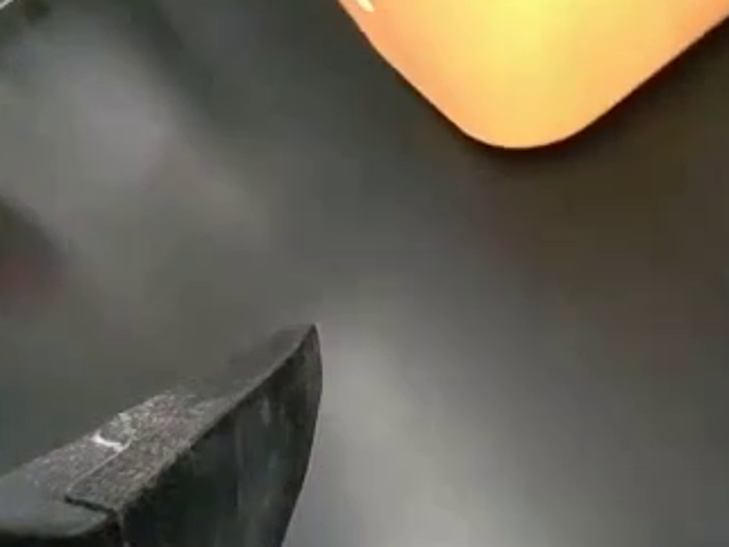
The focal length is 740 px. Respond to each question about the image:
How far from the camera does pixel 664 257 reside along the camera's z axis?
0.876 ft

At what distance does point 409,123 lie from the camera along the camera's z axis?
14.05 inches

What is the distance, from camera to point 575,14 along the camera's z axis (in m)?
0.245

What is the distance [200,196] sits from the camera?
0.391m

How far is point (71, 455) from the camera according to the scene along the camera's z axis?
74mm

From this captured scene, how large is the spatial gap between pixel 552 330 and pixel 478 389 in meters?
0.036

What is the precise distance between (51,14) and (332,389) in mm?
395

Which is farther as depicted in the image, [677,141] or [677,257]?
[677,141]

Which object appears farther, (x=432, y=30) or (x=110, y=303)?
(x=110, y=303)

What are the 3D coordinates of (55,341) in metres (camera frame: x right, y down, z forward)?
(-0.142, 0.031, 0.380)

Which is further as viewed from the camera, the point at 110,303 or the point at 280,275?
the point at 110,303

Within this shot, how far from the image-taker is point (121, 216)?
1.336 ft

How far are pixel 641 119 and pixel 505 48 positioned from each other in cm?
8.8

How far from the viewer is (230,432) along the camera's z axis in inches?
3.19

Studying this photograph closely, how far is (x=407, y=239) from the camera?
32.3 cm

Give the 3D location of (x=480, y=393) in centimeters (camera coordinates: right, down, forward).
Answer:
(4.3, 4.4, 27.3)

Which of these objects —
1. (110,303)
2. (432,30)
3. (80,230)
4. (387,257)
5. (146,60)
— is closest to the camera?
(432,30)

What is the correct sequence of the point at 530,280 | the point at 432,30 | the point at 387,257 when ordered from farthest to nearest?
the point at 387,257
the point at 530,280
the point at 432,30

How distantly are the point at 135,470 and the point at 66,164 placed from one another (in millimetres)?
416

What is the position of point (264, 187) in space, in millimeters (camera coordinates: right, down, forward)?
(-47, -43, 375)

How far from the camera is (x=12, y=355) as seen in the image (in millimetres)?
388

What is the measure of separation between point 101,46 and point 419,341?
1.082 feet

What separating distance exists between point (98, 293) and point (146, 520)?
1.100 feet
